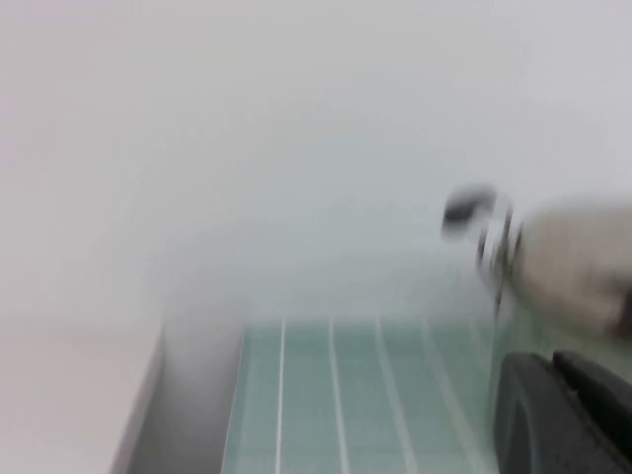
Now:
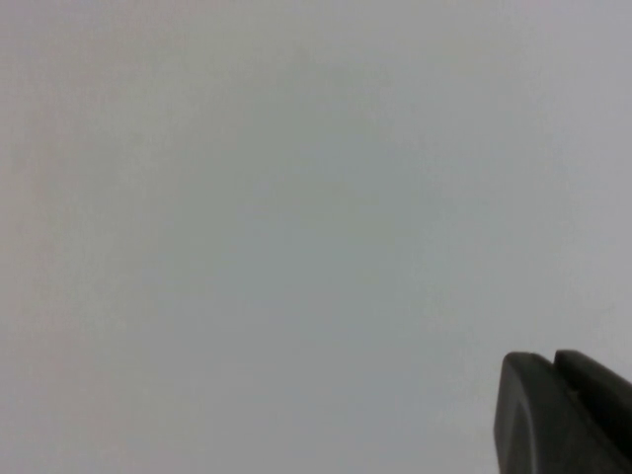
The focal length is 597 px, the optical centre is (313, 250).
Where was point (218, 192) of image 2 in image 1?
out of view
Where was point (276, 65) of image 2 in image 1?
out of view
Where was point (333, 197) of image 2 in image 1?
out of view
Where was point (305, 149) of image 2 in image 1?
out of view
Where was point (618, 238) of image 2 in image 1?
out of view
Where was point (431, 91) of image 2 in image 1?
out of view
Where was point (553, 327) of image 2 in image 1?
out of view
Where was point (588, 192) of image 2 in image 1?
out of view
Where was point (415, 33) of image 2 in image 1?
out of view
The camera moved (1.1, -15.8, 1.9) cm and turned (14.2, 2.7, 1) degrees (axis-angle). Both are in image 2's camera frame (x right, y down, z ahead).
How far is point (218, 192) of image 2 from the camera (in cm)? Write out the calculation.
Match in image 1: out of view, so can't triangulate
Depth by eye: about 43.8 cm
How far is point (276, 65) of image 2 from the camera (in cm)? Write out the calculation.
Match in image 1: out of view, so can't triangulate
Depth by eye: about 42.4 cm
